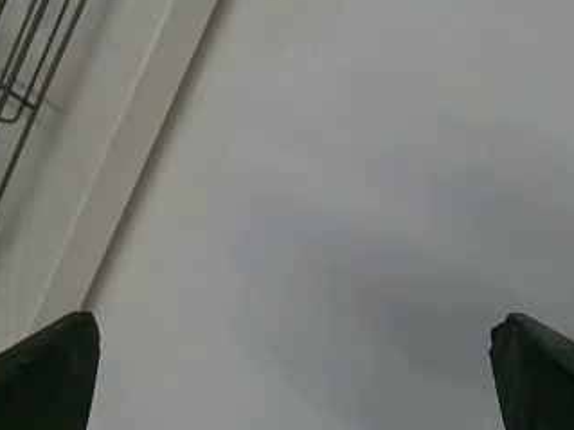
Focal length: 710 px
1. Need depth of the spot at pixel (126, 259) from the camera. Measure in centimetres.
Roughly 43.3 cm from the viewpoint.
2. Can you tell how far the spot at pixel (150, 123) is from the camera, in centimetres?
The depth is 41.2 cm.
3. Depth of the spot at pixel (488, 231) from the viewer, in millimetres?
That's 315 mm.
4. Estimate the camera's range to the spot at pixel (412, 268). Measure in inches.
13.1 in or so.
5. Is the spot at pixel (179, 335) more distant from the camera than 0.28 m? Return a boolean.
true
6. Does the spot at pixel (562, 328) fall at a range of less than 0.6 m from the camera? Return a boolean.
true
